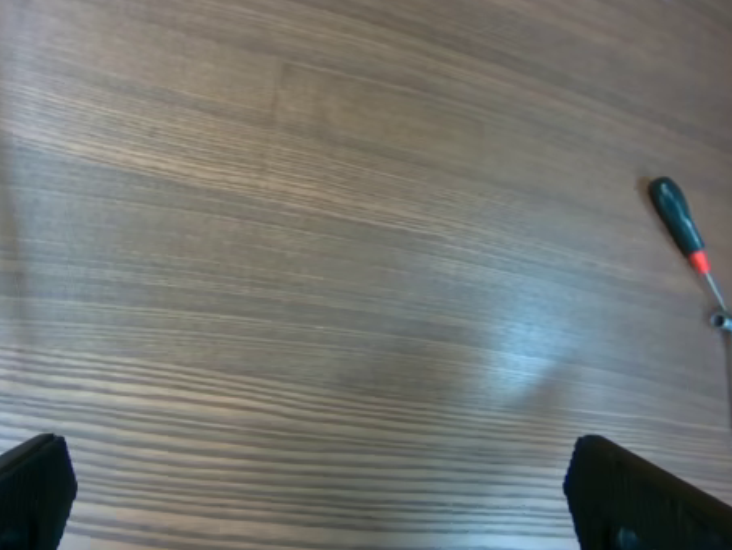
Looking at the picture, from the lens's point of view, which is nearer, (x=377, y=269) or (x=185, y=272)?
(x=185, y=272)

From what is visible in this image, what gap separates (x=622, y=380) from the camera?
0.476m

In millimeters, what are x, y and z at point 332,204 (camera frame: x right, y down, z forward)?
(-25, -51, 379)

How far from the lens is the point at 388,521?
0.383m

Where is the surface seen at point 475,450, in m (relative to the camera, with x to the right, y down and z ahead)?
(0.085, 0.136, 0.415)

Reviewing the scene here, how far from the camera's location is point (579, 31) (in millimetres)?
479

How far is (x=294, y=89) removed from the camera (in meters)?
0.372

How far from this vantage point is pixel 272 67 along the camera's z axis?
0.367 metres

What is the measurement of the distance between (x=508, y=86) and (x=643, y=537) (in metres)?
0.422

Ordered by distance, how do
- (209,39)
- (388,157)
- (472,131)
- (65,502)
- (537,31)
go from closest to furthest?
(65,502) → (209,39) → (388,157) → (472,131) → (537,31)

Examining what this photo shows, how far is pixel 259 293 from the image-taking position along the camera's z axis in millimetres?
355

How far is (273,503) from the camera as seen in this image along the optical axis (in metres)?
0.351

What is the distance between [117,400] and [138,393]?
0.51 inches

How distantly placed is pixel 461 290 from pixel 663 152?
0.257 m

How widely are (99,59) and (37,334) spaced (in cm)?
17.7

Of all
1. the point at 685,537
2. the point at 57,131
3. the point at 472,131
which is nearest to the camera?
the point at 685,537

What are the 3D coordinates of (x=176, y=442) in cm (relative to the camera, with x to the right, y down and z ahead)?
(-12.2, 10.8, 32.9)

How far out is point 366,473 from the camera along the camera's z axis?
1.242ft

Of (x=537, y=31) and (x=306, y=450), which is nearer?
(x=306, y=450)

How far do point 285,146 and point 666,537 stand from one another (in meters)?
0.335

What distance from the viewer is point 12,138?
30.0 centimetres

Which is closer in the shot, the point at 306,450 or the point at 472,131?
the point at 306,450

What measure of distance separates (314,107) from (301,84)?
0.018 m
